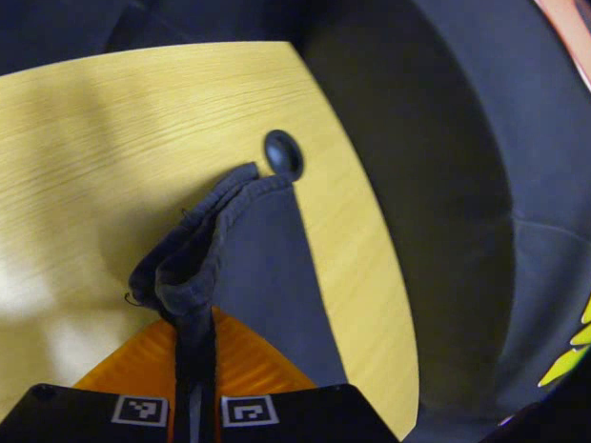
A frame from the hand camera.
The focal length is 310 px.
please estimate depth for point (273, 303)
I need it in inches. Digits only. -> 10.6
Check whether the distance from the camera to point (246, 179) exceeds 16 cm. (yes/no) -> yes
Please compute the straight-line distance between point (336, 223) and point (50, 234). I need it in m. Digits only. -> 0.308
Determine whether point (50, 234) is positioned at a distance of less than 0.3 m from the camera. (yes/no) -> yes
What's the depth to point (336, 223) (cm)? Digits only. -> 38.0
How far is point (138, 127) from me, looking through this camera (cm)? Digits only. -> 21.3
